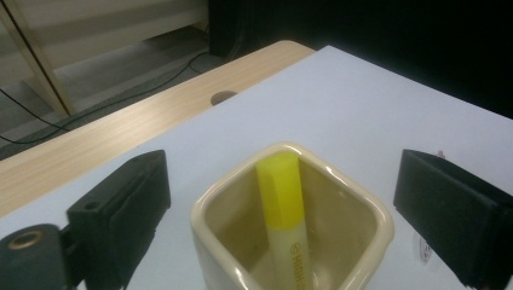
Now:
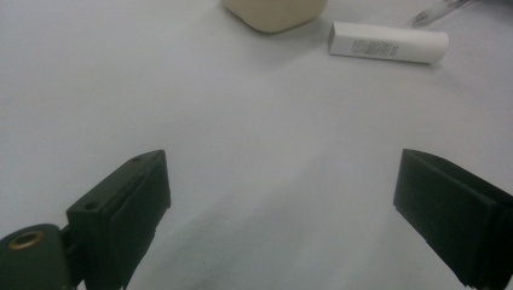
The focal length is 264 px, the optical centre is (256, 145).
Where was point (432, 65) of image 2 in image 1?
out of view
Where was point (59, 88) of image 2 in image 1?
out of view
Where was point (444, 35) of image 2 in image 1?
out of view
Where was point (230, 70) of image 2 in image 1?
out of view
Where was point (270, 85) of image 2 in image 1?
out of view
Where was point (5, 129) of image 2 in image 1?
out of view
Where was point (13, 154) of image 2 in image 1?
out of view
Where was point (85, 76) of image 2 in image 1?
out of view
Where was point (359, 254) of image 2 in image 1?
out of view
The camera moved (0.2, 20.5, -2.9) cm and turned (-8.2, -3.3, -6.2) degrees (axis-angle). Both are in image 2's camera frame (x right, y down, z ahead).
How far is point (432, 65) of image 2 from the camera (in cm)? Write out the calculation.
In image 1: out of view, so can't triangulate
Depth ≈ 22.1 cm
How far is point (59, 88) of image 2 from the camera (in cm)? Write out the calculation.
In image 1: out of view, so can't triangulate
Depth ≈ 17.0 cm
